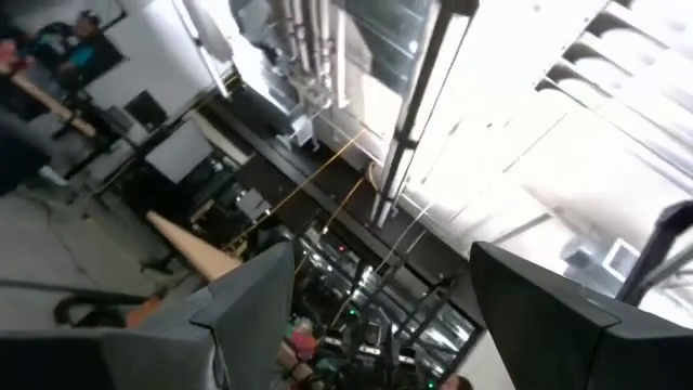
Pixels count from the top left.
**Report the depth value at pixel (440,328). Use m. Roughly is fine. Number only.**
4.3

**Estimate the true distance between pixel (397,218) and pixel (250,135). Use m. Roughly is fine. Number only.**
2.5

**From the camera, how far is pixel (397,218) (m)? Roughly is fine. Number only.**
5.4

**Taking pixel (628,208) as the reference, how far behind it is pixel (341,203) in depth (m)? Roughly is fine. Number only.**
2.8

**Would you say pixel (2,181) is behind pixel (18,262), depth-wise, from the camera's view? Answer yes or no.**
yes

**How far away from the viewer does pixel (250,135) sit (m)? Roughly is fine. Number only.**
5.0

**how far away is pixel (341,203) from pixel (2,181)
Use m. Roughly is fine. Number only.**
3.7

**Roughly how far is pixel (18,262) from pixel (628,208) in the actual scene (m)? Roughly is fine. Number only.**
4.4

